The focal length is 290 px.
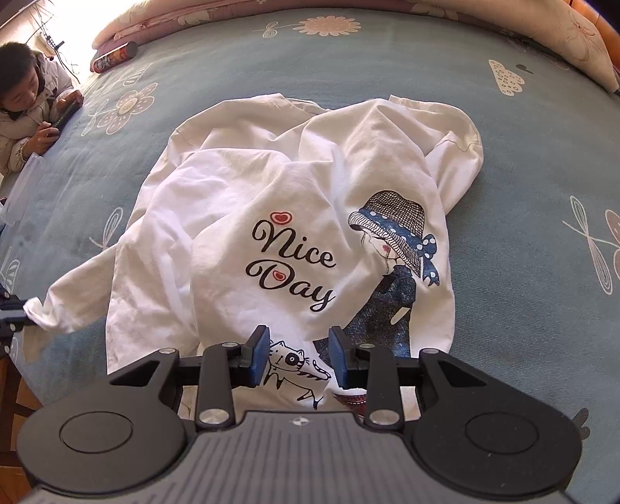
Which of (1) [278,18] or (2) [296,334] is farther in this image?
(1) [278,18]

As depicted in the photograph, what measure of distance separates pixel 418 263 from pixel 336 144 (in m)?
0.157

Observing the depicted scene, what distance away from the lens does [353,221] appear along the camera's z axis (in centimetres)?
21.5

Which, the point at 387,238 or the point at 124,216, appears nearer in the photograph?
the point at 387,238

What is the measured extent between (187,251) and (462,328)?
9.69 inches

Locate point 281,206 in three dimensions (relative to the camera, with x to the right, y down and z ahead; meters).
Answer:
(-0.014, -0.044, 0.206)

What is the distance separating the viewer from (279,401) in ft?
0.602

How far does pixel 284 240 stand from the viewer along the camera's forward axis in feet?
0.673

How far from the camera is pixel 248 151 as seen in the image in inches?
12.05

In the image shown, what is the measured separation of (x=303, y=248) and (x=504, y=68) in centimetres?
54.9

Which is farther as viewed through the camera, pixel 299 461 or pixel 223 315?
pixel 223 315

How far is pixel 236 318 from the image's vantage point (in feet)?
0.603

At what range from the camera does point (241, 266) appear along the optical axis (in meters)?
0.196

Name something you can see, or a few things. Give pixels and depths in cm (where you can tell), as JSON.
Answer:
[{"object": "person", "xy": [26, 101]}, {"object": "blue bed sheet", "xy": [522, 154], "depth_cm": 26.9}, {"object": "pink quilt", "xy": [349, 2]}, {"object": "white long-sleeved shirt", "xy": [240, 186], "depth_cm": 29.0}, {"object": "red snack can", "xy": [114, 57], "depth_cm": 66.0}]

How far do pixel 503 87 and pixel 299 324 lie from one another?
1.634ft

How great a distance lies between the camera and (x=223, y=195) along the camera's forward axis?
0.946ft

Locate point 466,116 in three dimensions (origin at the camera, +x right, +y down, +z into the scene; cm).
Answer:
(19.1, -17.4, 26.1)

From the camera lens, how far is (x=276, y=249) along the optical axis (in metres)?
0.204
